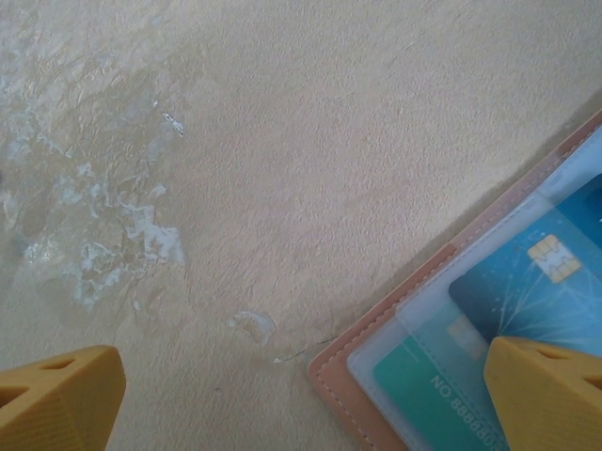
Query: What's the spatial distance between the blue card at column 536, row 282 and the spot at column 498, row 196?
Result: 0.03 metres
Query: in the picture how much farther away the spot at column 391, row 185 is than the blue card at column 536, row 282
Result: 0.02 metres
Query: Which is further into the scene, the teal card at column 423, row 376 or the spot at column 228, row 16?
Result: the spot at column 228, row 16
